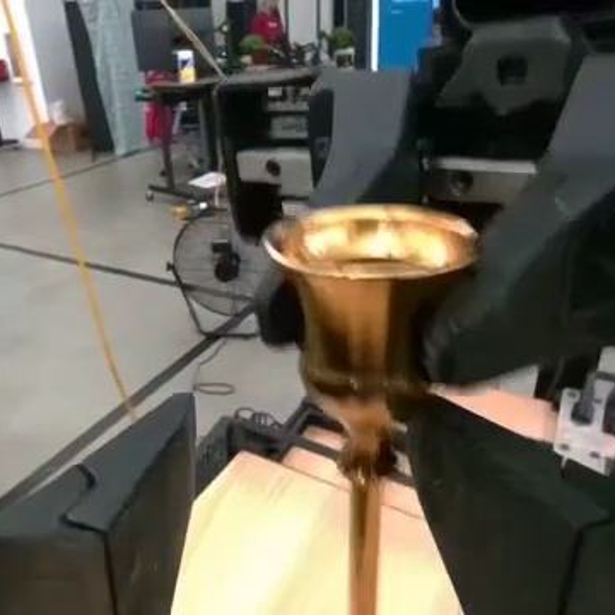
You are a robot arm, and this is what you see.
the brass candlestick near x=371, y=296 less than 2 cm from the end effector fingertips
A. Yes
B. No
B
